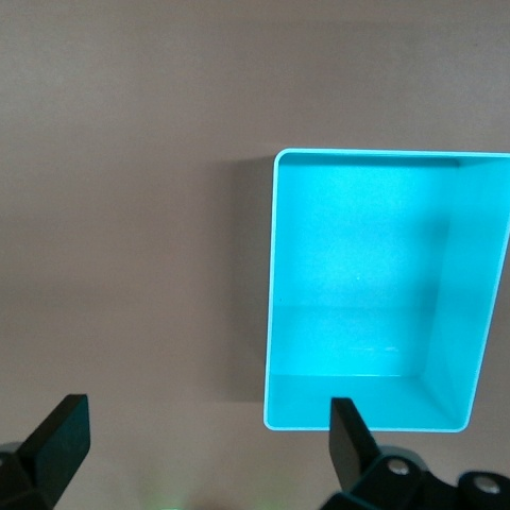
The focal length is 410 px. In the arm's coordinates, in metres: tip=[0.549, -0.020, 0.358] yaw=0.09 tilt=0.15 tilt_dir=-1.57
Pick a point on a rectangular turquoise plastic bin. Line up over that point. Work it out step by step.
Rectangular turquoise plastic bin: pixel (390, 238)
Where the gripper would land: (232, 228)
Offset right in the picture ≈ 0.196 m
Offset up in the picture ≈ -0.015 m
Picture right, in the arm's axes = (cos(yaw), sin(yaw)) = (cos(0.09), sin(0.09)) = (0.996, 0.090)
Picture up, in the arm's axes = (-sin(yaw), cos(yaw)) = (-0.090, 0.996)
Move = offset right × picture right + offset up × picture up = 0.196 × (0.996, 0.090) + (-0.015) × (-0.090, 0.996) = (0.197, 0.003) m
Target = tip + move = (0.549, -0.020) + (0.197, 0.003) = (0.746, -0.017) m
Distance to move = √(0.197² + 0.003²) = 0.197 m
Lined up to begin with (within 0.02 m)? 0.197 ≥ 0.02, so no
